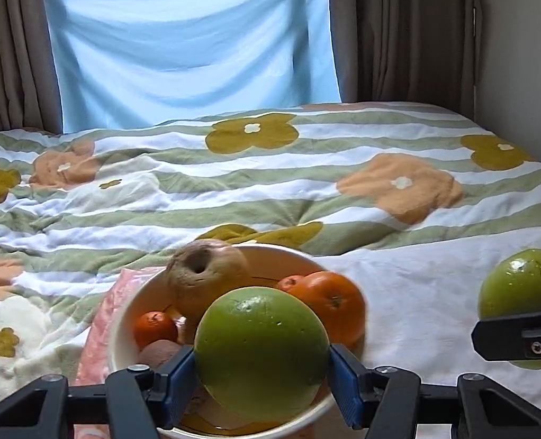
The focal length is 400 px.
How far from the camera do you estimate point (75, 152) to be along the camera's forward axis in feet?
3.77

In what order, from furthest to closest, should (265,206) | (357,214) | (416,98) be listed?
(416,98) > (265,206) > (357,214)

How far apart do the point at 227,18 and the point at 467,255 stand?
53.14 inches

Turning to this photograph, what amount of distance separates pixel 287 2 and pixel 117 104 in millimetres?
794

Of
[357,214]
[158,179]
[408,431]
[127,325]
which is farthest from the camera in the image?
[158,179]

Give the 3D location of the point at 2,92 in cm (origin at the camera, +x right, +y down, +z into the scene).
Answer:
(-101.6, -52.3, 121.0)

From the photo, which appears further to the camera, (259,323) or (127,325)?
(127,325)

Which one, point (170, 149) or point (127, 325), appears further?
point (170, 149)

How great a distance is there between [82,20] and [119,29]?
0.525 feet

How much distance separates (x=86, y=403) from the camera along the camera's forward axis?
0.09 meters

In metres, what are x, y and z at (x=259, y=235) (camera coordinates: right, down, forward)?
(-0.022, 0.030, 0.759)

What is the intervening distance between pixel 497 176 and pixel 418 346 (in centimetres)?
76.2

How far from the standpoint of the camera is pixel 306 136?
1084 mm

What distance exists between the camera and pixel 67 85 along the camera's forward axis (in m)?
1.42

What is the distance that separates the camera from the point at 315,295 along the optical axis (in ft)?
0.84

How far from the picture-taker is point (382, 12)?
4.229 feet

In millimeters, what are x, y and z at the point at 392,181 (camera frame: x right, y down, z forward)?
(281, -91, 882)

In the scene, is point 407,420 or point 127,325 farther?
point 127,325

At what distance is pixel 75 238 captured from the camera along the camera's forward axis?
2.677 ft

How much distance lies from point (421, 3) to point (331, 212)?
3.409ft

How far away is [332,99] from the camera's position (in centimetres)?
163.1

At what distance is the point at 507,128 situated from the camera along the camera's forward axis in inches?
48.43

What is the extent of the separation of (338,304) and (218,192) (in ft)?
2.26
